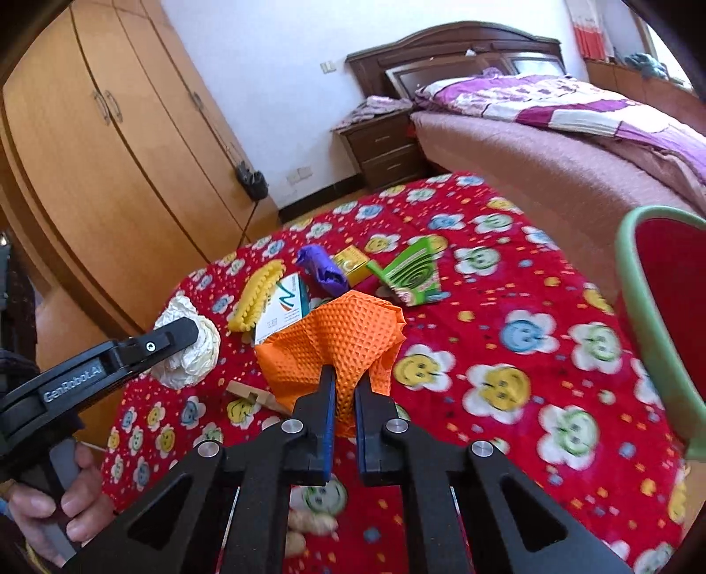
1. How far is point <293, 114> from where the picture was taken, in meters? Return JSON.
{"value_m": 1.480}
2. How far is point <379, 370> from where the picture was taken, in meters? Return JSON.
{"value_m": 0.121}
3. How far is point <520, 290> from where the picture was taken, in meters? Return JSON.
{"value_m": 0.169}
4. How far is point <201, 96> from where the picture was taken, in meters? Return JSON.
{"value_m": 1.076}
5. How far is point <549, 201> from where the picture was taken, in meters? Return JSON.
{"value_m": 0.596}
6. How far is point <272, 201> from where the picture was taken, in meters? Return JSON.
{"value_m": 1.840}
